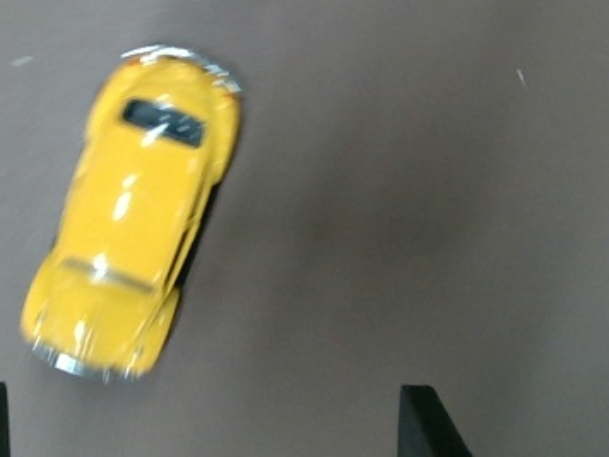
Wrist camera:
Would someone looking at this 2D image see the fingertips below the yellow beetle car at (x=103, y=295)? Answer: yes
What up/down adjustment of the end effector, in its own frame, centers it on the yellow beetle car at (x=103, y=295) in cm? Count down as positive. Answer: -1.5
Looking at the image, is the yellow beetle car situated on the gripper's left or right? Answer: left
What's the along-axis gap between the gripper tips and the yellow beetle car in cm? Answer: 3.6
